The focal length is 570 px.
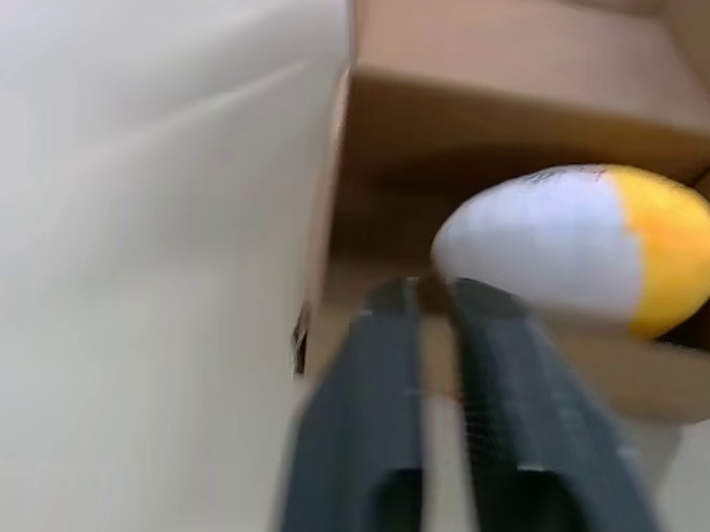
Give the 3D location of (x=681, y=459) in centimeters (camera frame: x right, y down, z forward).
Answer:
(11.9, 7.1, 20.0)

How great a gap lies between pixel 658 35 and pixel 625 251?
6.39 inches

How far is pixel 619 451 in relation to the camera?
5.9 cm

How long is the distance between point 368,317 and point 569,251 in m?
0.118

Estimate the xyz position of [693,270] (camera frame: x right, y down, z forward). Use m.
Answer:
(0.109, 0.001, 0.177)

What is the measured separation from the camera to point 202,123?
0.874 feet

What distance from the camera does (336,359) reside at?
72 mm

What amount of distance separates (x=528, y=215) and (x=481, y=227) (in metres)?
0.016

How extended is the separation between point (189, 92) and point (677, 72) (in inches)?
8.89

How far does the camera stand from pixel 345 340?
0.075 meters

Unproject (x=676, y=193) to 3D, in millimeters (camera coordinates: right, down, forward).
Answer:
(108, -24, 185)

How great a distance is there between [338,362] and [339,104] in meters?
0.143

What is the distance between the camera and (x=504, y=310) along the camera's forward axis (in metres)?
0.077

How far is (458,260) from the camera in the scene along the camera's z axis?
0.187 meters

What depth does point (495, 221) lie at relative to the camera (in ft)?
0.598

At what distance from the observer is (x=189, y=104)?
272 millimetres

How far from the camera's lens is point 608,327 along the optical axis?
0.179 m
